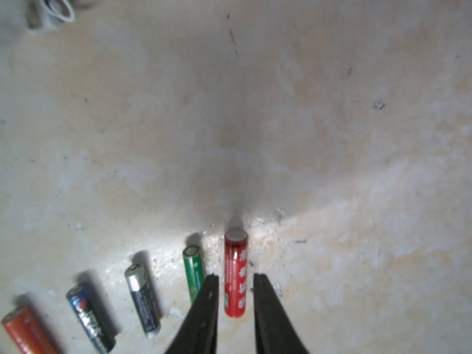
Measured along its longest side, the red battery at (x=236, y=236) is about 4.9 cm.
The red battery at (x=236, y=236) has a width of 1.2 cm.
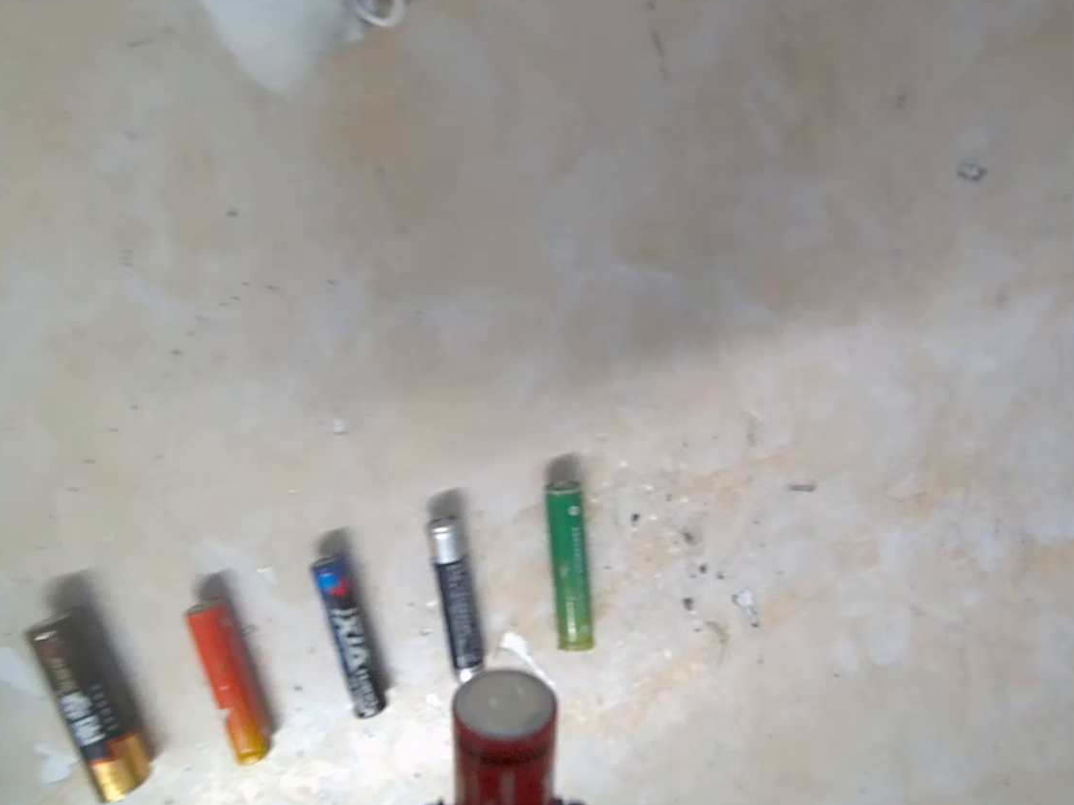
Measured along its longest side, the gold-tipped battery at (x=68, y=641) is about 4.9 cm.
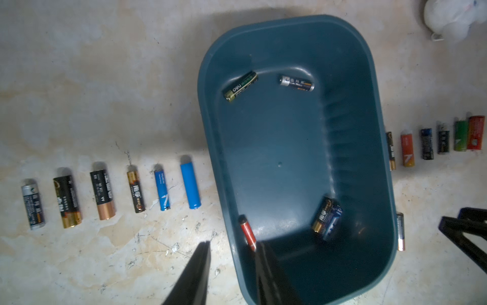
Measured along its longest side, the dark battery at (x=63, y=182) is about 4.9 cm.
